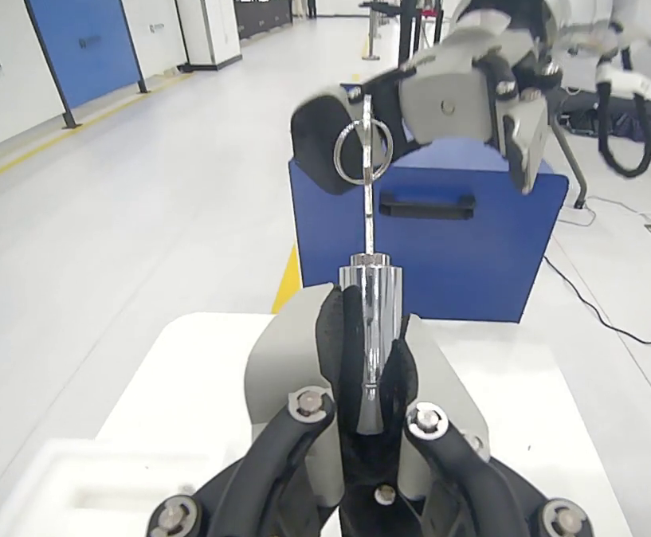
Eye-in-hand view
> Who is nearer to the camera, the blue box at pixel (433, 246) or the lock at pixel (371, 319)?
the lock
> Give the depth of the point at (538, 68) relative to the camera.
approximately 21.2 centimeters
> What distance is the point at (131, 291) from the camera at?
approximately 173.3 centimeters
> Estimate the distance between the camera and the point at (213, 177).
approximately 270.1 centimeters
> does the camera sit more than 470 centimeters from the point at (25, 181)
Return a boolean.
false
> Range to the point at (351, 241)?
approximately 61.7 centimeters
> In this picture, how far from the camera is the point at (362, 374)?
approximately 11.5 centimeters
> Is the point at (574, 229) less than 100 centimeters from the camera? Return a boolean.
false
